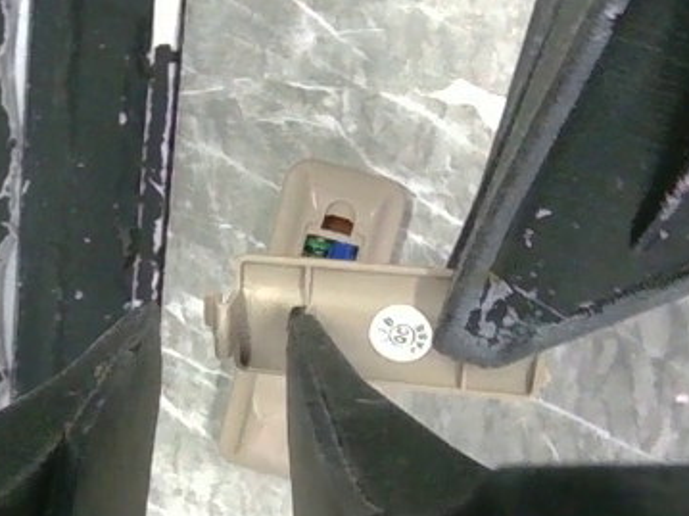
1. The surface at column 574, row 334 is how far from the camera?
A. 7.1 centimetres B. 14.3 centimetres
B
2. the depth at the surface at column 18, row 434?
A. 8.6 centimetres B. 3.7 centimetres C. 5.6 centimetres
A
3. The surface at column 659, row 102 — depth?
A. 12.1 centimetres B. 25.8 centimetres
A
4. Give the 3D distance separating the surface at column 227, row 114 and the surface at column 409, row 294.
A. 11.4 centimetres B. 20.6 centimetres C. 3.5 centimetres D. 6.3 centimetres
B
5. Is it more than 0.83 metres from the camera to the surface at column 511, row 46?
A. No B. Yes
A
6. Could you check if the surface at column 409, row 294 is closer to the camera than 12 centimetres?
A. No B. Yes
A
